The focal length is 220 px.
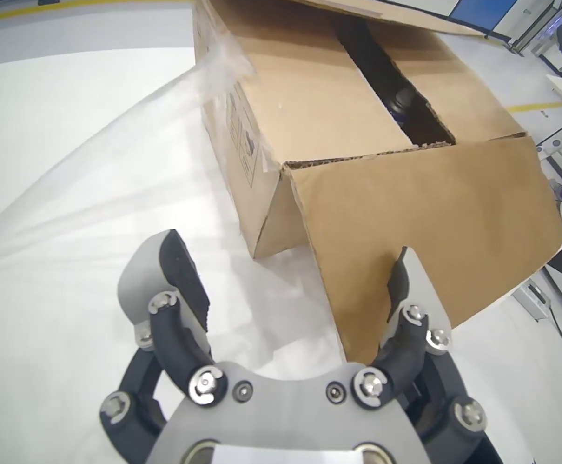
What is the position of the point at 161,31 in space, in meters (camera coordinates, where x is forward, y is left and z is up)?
(1.377, 0.771, 1.285)

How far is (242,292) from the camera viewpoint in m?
0.24

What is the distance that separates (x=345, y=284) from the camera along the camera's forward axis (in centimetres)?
12.1

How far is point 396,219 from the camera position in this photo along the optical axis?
13.5cm

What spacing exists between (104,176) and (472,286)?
38.0 cm

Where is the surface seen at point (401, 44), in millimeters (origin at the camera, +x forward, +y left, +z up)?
(244, -140, 219)

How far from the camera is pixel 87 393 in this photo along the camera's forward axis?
181 mm

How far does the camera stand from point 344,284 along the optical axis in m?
0.12

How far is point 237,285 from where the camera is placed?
24.7cm

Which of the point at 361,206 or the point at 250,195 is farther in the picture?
the point at 250,195

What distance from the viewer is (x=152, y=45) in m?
1.31

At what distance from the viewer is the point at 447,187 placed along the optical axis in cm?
15.2

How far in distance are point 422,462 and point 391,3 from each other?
3.65 metres

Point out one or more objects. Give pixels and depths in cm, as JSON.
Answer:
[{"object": "box", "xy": [358, 130], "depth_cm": 15.0}]

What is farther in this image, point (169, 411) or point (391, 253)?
point (169, 411)

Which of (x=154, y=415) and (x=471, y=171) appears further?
(x=471, y=171)

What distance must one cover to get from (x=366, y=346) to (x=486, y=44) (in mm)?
5198

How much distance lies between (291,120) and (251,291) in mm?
178
